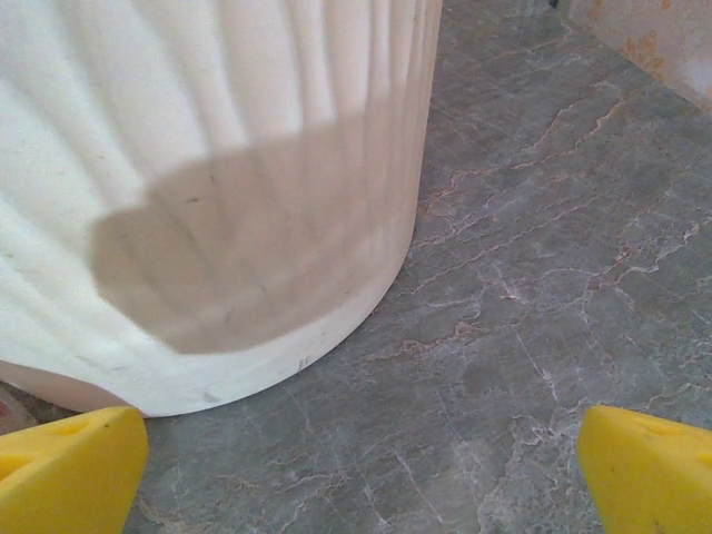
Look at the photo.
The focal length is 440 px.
What's the distance from my viewpoint to the point at (513, 460) in inches?
5.7
What's the distance from my viewpoint to the point at (377, 250) in inches?
5.9
What's the distance from my viewpoint to the point at (658, 21) in inches?
12.7
What's the distance from my viewpoint to the point at (91, 243) in inches?
3.4
What's the distance from my viewpoint to the point at (539, 266) in inches?
7.7
What's the distance from my viewpoint to the point at (131, 415) in inches?
3.5
Need depth of the point at (436, 158) from the camera. Answer in inches.
9.7
